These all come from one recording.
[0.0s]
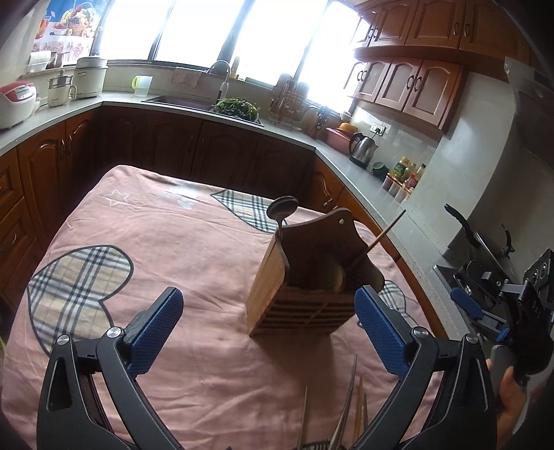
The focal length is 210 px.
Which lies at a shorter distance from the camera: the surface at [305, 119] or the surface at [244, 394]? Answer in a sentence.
The surface at [244, 394] is nearer.
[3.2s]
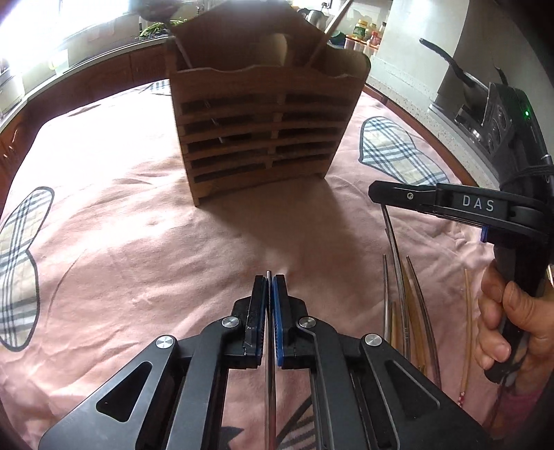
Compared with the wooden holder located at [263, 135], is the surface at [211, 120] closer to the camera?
Yes
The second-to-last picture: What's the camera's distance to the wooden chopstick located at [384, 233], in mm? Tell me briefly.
Looks like 270mm.
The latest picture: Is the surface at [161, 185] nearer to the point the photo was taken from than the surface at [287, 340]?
No
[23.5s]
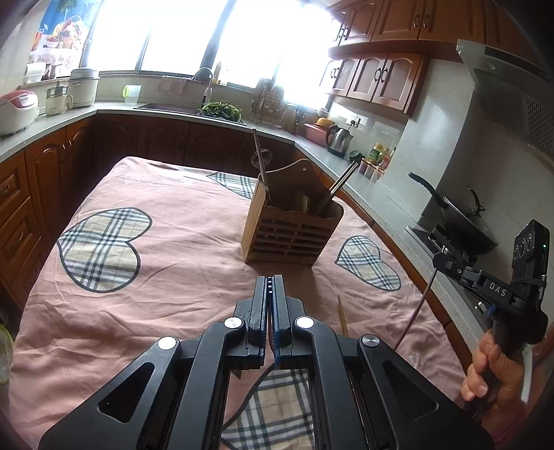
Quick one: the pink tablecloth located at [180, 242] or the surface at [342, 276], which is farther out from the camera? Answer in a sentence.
I think the surface at [342, 276].
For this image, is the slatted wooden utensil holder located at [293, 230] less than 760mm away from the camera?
Yes
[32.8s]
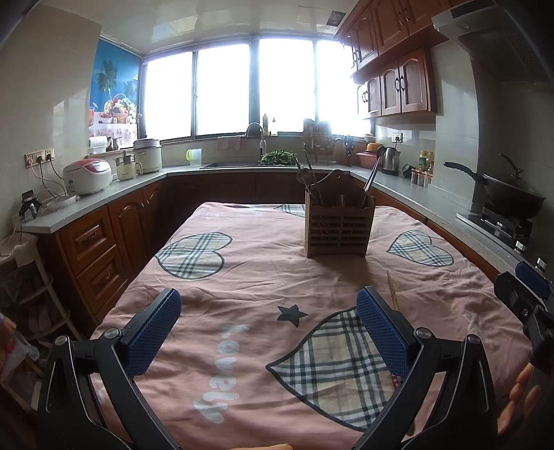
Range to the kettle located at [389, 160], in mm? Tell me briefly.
Maybe 1444mm.
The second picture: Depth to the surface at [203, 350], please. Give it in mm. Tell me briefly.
61mm from the camera.
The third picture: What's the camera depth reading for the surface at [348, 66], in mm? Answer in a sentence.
It's roughly 1244mm from the lens.
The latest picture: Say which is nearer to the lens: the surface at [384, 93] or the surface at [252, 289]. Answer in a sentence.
The surface at [252, 289] is closest.
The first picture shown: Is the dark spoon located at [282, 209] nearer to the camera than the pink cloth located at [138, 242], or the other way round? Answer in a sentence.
It looks like the dark spoon is nearer.
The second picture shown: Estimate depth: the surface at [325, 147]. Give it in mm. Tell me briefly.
Looks like 185mm.
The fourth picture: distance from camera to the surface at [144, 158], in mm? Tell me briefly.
1493mm or so.
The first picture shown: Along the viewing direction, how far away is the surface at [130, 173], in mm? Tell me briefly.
Approximately 447mm.
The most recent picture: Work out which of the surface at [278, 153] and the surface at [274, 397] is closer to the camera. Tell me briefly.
The surface at [274, 397], I think.
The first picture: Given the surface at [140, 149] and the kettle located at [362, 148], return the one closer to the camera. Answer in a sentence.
The surface at [140, 149] is nearer the lens.
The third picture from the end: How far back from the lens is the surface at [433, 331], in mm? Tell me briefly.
Approximately 133mm.
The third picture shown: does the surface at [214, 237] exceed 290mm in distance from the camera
Yes
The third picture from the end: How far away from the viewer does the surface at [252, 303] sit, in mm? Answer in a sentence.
I'd say 92mm.
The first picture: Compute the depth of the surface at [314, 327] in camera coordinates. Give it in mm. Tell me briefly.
Estimated at 280mm.
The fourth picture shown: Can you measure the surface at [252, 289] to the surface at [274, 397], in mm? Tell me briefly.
About 195mm apart.
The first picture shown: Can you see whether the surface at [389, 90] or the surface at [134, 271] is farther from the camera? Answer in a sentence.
The surface at [389, 90] is farther.
